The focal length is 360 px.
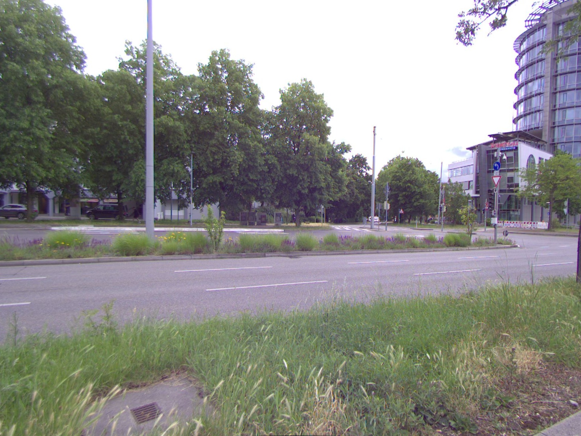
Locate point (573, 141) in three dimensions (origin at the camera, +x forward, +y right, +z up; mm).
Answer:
(73927, 59586, 15547)

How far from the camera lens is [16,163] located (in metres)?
23.6

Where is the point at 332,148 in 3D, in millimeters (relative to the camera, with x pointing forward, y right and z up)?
(35661, 4241, 6714)

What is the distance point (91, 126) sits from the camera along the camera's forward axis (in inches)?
1074

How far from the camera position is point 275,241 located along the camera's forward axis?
15423 mm

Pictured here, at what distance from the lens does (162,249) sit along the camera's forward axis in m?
13.3

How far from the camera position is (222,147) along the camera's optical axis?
104ft

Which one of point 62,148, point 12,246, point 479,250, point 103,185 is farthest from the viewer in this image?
point 103,185

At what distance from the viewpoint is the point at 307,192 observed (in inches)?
1403

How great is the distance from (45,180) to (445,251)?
26.1 m

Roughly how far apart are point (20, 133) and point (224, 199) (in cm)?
1586

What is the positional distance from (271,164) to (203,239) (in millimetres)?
20163

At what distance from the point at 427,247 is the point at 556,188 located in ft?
137

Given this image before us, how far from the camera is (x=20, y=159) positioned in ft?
77.9

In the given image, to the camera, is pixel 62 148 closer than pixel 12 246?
No

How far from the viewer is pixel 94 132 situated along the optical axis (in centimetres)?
2773

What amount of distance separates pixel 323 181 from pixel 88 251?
24.2 m

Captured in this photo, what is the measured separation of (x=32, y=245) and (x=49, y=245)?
74 cm

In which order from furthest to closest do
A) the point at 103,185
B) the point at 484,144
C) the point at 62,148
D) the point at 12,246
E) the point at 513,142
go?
1. the point at 484,144
2. the point at 513,142
3. the point at 103,185
4. the point at 62,148
5. the point at 12,246

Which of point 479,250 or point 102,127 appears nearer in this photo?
point 479,250

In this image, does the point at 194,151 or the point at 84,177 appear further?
the point at 194,151

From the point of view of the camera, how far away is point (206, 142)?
3168 cm

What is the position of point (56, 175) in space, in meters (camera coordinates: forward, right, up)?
(25.72, -16.59, 2.87)
